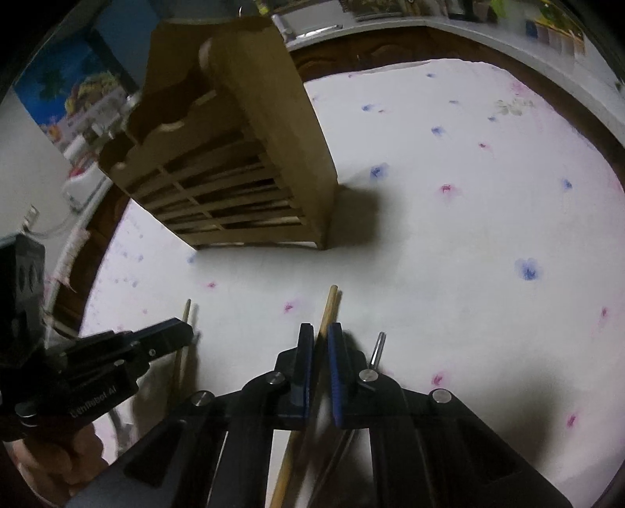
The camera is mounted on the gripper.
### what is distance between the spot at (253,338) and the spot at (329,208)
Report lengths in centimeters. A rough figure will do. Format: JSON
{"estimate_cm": 10}

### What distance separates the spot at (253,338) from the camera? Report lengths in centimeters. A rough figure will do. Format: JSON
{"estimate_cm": 15}

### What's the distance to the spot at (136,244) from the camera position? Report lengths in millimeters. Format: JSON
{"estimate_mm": 292}

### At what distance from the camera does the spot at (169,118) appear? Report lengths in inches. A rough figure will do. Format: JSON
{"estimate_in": 4}

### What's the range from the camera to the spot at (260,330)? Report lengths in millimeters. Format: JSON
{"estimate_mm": 148}

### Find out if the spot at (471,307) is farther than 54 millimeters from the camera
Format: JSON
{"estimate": true}

